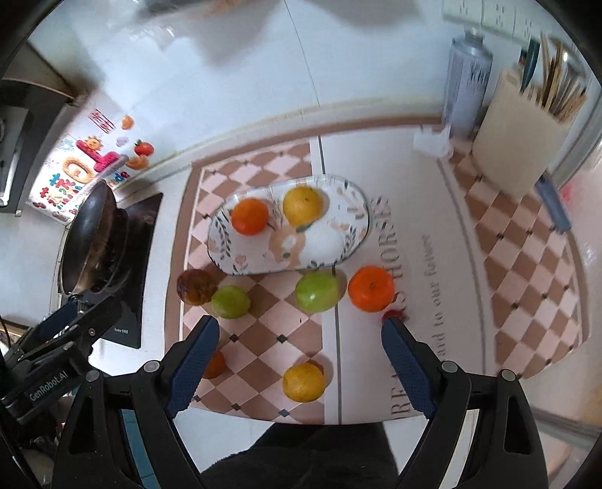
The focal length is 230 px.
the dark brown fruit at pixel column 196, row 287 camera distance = 0.352 metres
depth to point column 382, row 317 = 0.310 metres
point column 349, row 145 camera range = 0.422 metres
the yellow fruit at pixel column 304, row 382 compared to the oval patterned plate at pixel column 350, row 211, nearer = the yellow fruit
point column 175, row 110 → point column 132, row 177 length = 0.311 metres
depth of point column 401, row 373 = 0.087 metres
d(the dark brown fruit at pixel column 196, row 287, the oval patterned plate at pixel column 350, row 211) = 0.279 metres
